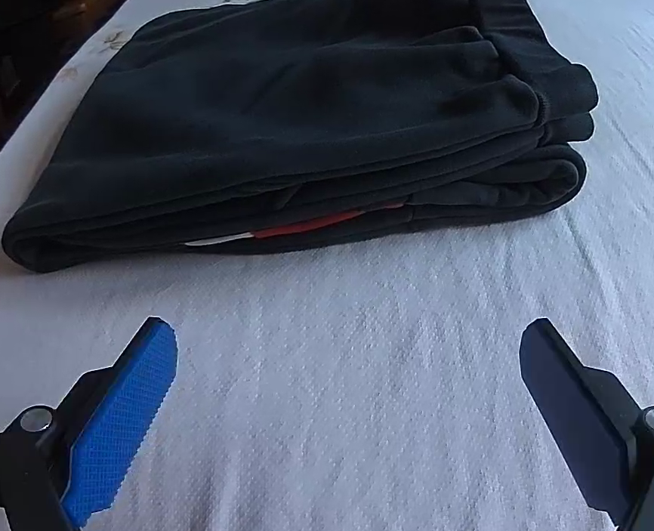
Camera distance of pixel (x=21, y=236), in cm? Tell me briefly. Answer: 19.6 cm.
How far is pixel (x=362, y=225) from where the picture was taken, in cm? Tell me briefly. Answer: Close to 21.6 cm.
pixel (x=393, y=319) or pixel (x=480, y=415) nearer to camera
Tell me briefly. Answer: The closer one is pixel (x=480, y=415).
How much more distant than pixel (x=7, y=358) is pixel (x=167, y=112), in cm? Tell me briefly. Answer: Around 3.8 cm, I think.
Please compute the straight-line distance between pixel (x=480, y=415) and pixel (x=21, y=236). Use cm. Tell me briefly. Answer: Looks like 22.1 cm.
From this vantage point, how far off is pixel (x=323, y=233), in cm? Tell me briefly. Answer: 21.8 cm from the camera.
